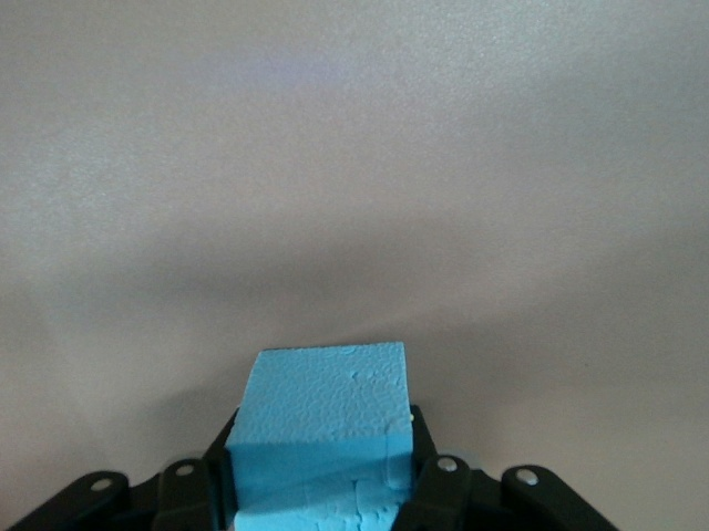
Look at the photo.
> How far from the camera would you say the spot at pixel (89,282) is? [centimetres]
16.9 cm.
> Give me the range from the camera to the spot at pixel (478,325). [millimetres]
168 mm.
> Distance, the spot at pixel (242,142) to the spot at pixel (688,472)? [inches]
9.0 in.
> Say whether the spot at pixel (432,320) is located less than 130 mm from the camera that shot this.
No.
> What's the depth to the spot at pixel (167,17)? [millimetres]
143 mm.
